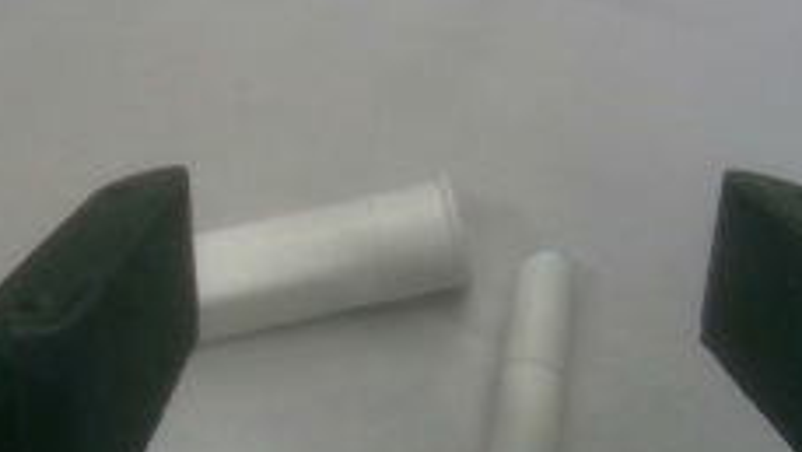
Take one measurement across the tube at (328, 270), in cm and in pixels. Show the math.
Actual size ≈ 2.3 cm
Edges: (315, 210), (338, 312)
Size in the image = √((338 - 315)² + (312 - 210)²) = 105 px
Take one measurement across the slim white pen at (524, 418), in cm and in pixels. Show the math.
Actual size ≈ 1.3 cm
Edges: (494, 414), (560, 423)
Size in the image = √((560 - 494)² + (423 - 414)²) = 67 px
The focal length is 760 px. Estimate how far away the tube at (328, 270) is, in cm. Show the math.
Distance from the camera = focal length · actual size / size in the image = 760 · 2.3 / 105 = 16.6 cm
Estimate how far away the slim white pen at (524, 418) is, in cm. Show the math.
Distance from the camera = focal length · actual size / size in the image = 760 · 1.3 / 67 = 14.7 cm
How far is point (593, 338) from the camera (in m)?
0.168
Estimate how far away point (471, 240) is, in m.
0.187
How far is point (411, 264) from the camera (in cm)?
16.2
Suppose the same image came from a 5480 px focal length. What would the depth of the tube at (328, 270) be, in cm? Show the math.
Distance from the camera = focal length · actual size / size in the image = 5480 · 2.3 / 105 = 120.0 cm
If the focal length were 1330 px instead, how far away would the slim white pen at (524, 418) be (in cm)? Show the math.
Distance from the camera = focal length · actual size / size in the image = 1330 · 1.3 / 67 = 25.8 cm
